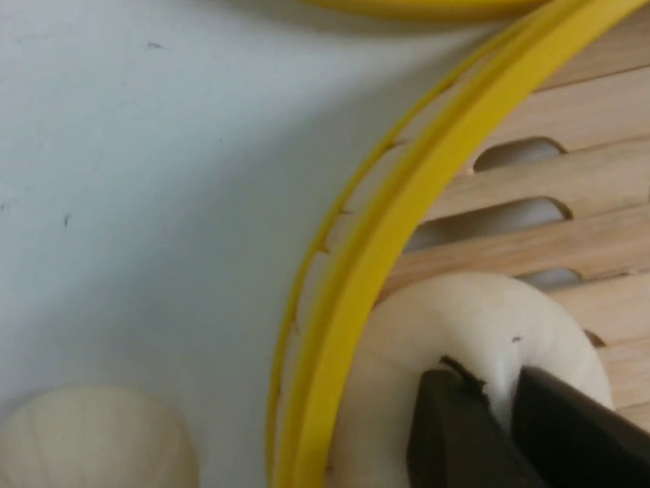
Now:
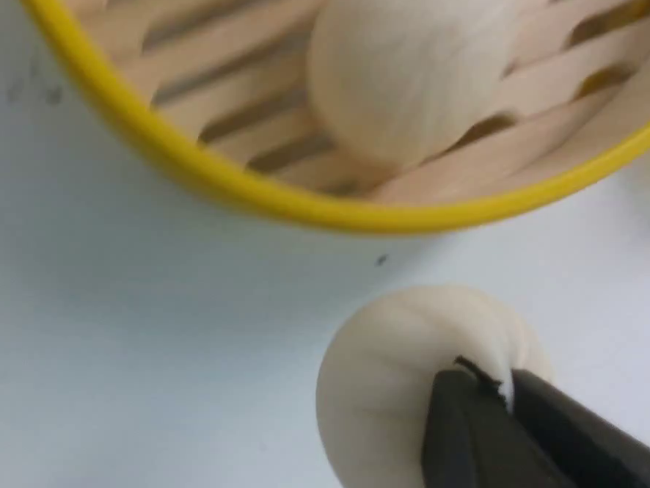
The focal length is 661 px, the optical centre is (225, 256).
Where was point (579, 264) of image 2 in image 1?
out of view
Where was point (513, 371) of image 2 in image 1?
on the gripper
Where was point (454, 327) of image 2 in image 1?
moved
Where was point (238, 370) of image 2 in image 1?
out of view
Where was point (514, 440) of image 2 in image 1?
on the gripper
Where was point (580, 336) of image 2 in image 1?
out of view
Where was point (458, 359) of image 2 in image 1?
on the gripper
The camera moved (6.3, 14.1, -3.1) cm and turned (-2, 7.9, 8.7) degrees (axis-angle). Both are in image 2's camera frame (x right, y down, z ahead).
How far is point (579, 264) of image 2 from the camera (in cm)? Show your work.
In image 1: out of view, so can't triangulate
Depth by eye ≈ 24.3 cm
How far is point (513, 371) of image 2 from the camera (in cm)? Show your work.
In image 1: it moves with the camera, so can't triangulate
Depth by eye ≈ 11.4 cm
